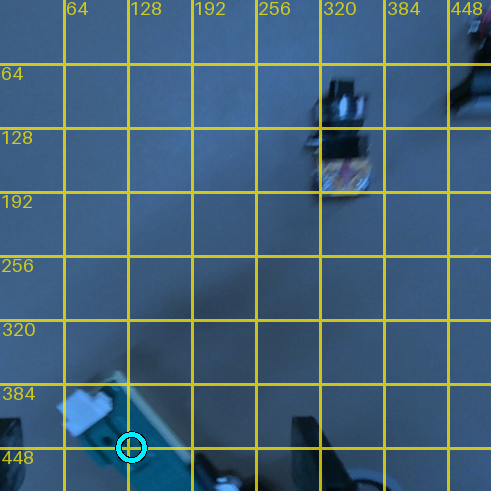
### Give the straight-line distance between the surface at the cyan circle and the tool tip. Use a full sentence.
Measured at the fingertips, my distance to the surface at the cyan circle is 7.8 inches.

